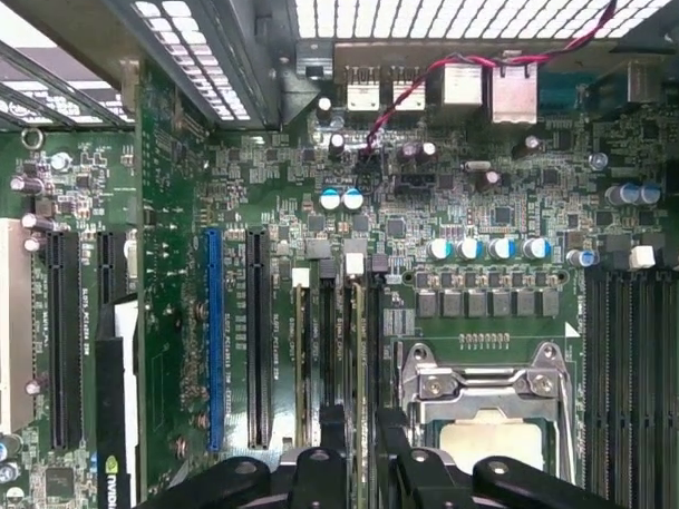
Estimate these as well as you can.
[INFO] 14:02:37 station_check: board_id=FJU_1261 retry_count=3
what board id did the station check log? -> The board id logged is FJU_1261.
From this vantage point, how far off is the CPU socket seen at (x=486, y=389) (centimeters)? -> Roughly 18.5 cm
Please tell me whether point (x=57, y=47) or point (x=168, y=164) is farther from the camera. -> Point (x=168, y=164)
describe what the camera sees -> The inside of a computer case with a green motherboard, card slots, memory sticks and a CPU socket, with black gripper fingers reaching in from the bottom.
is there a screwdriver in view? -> No, I don't see a screwdriver.
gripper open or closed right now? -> Slightly open.
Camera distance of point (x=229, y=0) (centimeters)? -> Roughly 9.5 cm
